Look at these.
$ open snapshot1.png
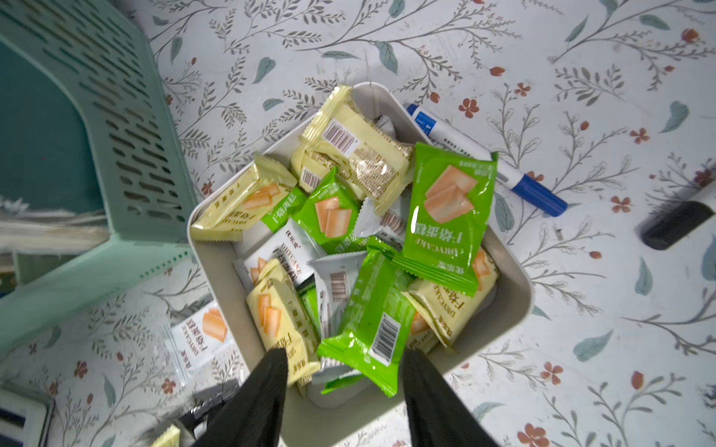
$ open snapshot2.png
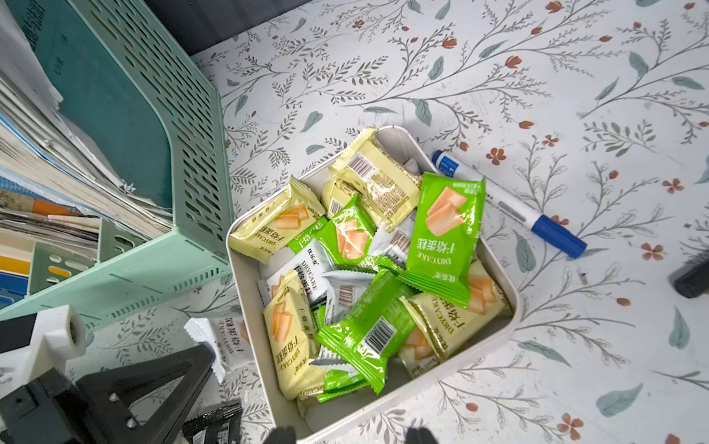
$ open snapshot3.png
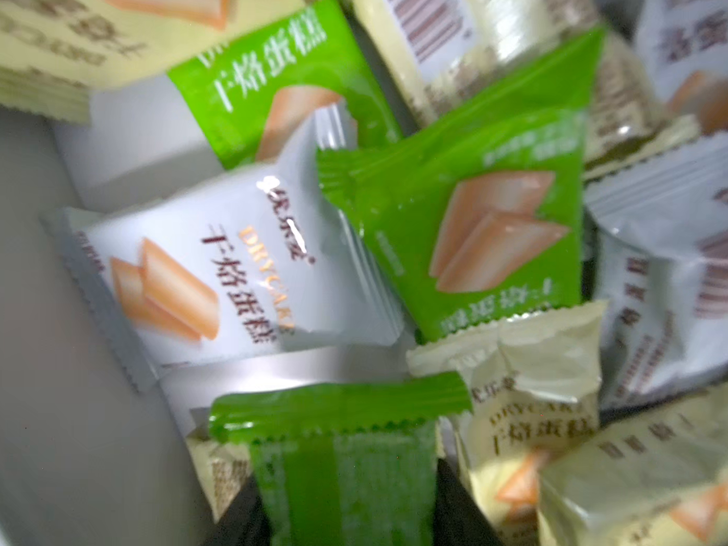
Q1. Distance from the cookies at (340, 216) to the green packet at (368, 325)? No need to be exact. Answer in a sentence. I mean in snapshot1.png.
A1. The straight-line distance between the green packet at (368, 325) and the cookies at (340, 216) is 3 in.

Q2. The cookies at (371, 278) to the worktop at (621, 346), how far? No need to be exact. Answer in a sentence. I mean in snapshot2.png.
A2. The segment joining the cookies at (371, 278) and the worktop at (621, 346) has a length of 7 in.

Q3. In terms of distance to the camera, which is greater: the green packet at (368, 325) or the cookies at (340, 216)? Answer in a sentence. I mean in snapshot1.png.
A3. Between the green packet at (368, 325) and the cookies at (340, 216), the one lying at greater depth is the cookies.

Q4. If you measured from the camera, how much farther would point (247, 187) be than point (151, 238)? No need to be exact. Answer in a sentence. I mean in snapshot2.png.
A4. Along the viewing axis, point (247, 187) lies beyond point (151, 238) by 5 in.

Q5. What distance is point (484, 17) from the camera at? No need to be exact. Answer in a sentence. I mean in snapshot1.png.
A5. The distance between the lens and point (484, 17) is 9 in.

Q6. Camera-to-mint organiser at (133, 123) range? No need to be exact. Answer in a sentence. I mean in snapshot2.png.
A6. From where the picture was taken, the mint organiser at (133, 123) is about 12 in away.

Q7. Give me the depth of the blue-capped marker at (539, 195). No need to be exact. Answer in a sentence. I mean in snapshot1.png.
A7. The estimated depth of the blue-capped marker at (539, 195) from the camera is 8 in.

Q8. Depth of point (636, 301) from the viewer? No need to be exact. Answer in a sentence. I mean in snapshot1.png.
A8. Point (636, 301) sits 7 in from the camera.

